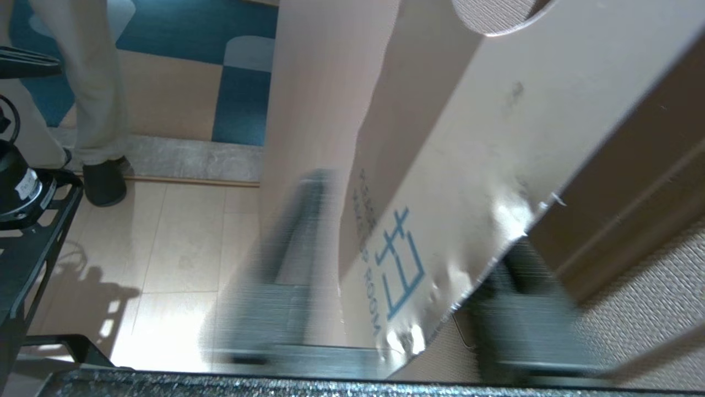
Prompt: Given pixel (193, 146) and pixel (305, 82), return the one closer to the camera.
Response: pixel (305, 82)

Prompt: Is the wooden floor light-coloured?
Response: Yes

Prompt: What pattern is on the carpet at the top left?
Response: Blue and beige colour blocks

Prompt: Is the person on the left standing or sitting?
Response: Standing

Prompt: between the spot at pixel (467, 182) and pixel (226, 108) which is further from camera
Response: pixel (226, 108)

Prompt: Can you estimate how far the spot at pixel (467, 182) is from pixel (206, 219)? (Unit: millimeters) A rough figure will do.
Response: 1202 millimeters

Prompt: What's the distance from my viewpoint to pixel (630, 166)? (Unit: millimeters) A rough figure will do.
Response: 84 millimeters

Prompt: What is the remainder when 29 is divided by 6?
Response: The remainder is 5.

